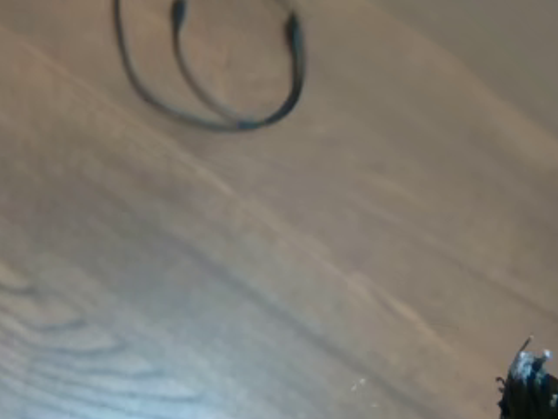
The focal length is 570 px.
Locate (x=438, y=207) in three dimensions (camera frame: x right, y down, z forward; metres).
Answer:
(0.159, -0.002, 0.578)

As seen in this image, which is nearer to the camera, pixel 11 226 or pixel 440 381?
pixel 11 226

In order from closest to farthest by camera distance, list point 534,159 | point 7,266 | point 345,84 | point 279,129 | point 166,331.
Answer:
point 7,266 → point 166,331 → point 279,129 → point 345,84 → point 534,159

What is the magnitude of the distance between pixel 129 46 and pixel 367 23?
0.306 m

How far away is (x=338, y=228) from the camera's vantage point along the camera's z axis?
0.504 metres

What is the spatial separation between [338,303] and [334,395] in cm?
7.3

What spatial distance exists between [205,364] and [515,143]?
1.602ft

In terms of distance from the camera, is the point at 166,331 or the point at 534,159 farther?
the point at 534,159

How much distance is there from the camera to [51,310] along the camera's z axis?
357 mm

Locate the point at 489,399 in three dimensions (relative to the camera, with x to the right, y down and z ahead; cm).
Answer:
(17.9, 16.2, 50.0)

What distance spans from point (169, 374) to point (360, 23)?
18.16 inches

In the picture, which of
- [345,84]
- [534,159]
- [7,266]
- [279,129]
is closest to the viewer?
[7,266]

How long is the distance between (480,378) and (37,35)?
47.3cm

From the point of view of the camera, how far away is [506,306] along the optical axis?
560mm

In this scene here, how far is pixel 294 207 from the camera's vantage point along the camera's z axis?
49.0 cm

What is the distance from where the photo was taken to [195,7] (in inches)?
21.29

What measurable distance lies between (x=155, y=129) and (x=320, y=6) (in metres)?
0.286

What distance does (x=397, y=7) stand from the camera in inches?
27.64

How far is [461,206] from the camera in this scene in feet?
1.958

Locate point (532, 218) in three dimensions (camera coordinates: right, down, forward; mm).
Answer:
(280, 9, 645)

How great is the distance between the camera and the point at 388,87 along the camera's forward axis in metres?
0.627

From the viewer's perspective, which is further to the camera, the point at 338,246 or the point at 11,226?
the point at 338,246

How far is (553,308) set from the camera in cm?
59.1
